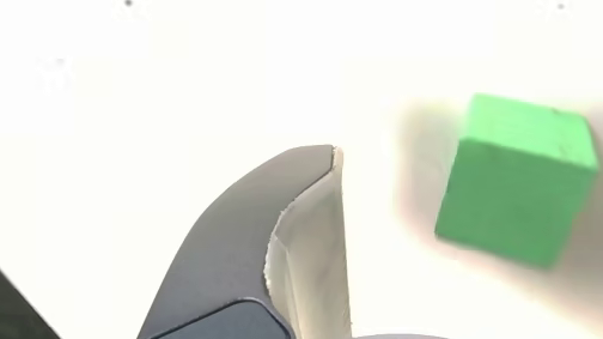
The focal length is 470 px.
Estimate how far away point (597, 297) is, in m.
0.196
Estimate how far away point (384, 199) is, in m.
0.208
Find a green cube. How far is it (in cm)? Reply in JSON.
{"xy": [524, 171], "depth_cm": 14.0}
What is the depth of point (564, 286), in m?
0.199
